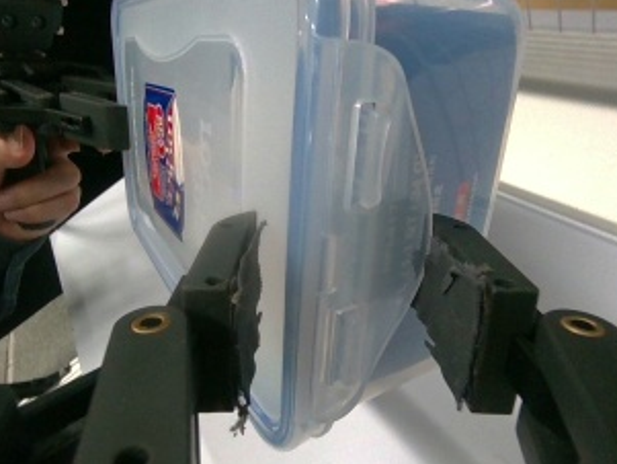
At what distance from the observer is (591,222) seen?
235mm

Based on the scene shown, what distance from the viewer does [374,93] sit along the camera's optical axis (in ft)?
0.257

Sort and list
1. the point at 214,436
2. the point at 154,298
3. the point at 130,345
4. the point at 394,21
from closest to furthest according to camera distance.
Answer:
the point at 130,345 < the point at 394,21 < the point at 214,436 < the point at 154,298

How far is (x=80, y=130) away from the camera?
222 mm

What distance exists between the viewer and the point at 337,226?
85 mm

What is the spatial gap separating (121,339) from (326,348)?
0.146 ft

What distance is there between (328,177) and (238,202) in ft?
0.154

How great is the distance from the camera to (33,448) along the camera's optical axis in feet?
0.192

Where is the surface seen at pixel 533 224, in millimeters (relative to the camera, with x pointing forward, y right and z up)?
(255, 127, 4)

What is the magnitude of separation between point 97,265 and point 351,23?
1.425ft

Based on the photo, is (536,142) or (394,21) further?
(536,142)

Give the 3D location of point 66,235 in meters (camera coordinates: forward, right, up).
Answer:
(0.522, -0.289, -0.004)

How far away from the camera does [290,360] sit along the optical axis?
9.3 centimetres

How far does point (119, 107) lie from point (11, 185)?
0.381 ft

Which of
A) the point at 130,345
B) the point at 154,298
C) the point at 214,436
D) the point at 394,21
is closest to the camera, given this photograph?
the point at 130,345

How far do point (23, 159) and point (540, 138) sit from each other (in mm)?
306

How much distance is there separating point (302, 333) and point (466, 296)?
3.2 centimetres

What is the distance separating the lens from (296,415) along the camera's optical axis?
0.097 m

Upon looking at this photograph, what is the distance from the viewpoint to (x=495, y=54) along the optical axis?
9.8 centimetres

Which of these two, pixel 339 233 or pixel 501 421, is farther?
pixel 501 421

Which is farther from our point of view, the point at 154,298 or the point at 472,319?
the point at 154,298

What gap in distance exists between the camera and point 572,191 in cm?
24.5

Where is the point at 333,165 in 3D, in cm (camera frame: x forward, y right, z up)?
(8.0, 0.4, 1.2)
